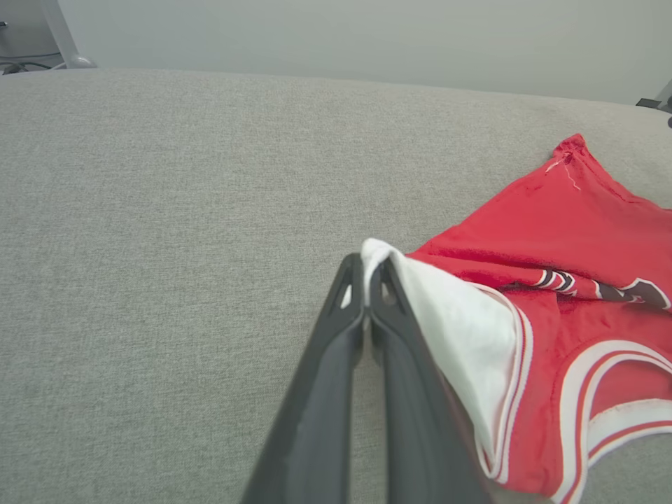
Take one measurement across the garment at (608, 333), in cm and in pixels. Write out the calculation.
True span ≈ 21.3 cm
Opposite edges: (528, 175), (659, 432)
Span in pixels = √((659 − 528)² + (432 − 175)²) = 288 px
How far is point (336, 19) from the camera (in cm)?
52.3
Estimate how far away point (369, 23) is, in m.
0.533
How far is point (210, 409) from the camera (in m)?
0.175
